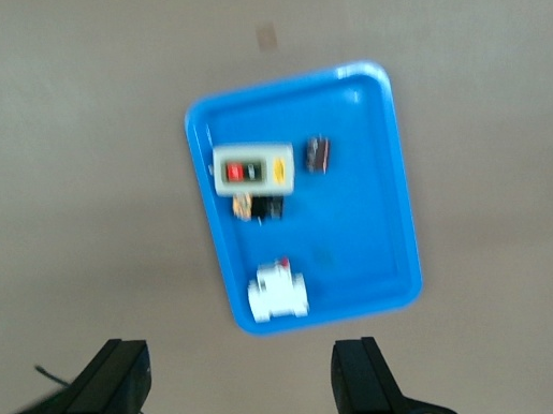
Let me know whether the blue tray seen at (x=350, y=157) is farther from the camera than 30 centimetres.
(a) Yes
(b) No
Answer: (a)
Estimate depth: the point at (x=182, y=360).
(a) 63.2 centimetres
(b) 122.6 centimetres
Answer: (a)
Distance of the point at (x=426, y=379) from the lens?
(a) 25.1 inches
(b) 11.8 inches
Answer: (a)
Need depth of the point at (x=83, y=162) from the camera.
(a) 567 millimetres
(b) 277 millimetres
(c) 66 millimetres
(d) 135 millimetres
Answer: (a)
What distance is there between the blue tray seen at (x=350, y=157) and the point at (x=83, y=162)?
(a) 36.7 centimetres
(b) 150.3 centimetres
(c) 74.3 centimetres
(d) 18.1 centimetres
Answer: (a)
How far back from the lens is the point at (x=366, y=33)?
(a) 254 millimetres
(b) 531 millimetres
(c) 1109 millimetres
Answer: (b)
